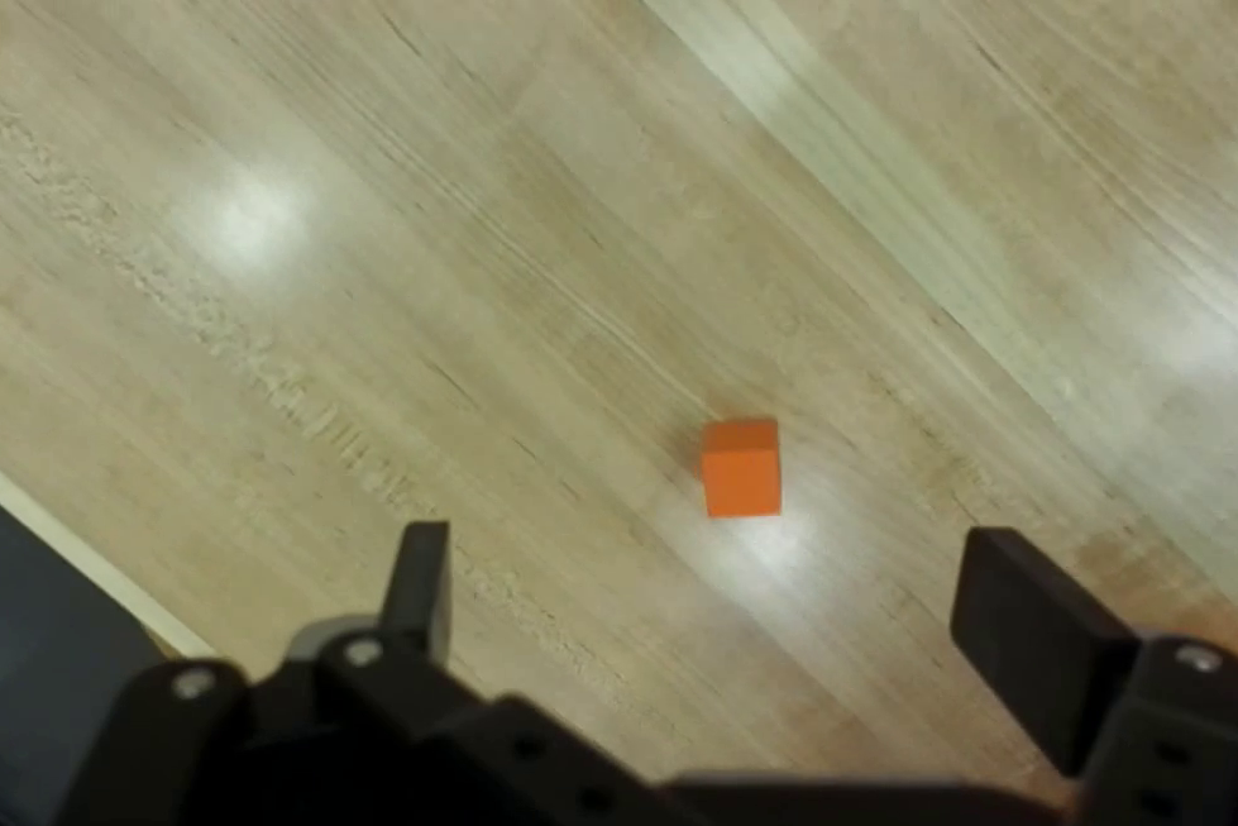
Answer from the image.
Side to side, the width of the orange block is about 3 cm.
